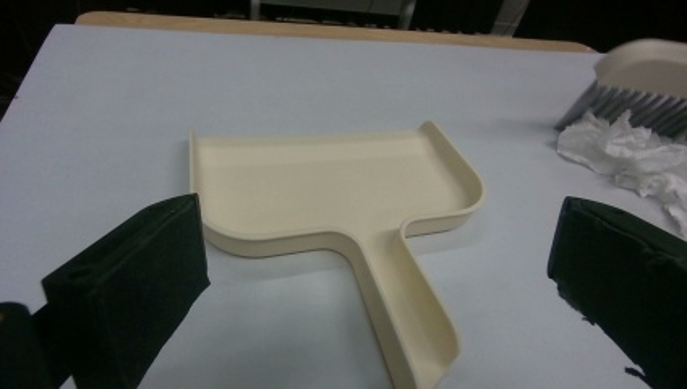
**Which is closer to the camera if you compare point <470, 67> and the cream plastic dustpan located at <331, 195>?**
The cream plastic dustpan located at <331, 195>

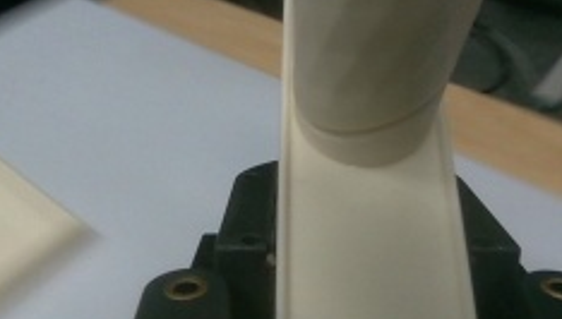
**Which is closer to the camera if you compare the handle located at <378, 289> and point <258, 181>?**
The handle located at <378, 289>

